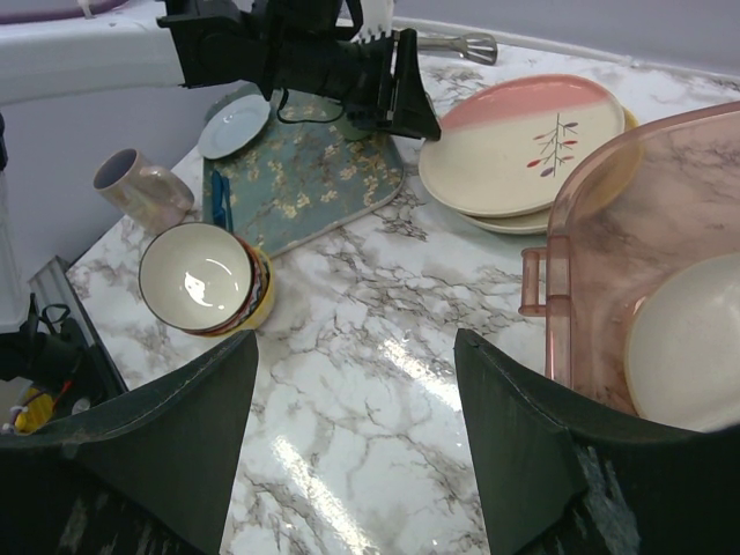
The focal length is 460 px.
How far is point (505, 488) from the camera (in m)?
0.092
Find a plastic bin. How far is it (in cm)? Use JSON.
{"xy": [601, 231], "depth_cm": 44.6}
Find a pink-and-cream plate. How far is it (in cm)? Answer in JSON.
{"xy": [520, 143], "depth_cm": 50.3}
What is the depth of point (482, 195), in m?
0.481
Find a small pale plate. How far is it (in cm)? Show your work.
Pixel: (234, 126)
Endpoints: (200, 153), (266, 101)
Apparent span = √((266 - 200)² + (153 - 101)²) = 84 px
Physical span ≈ 14.5 cm
Depth = focal length · physical span / apparent span = 460 · 14.5 / 84 = 79.4 cm
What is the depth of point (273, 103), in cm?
79.9
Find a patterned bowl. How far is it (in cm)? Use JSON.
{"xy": [202, 279], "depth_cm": 47.3}
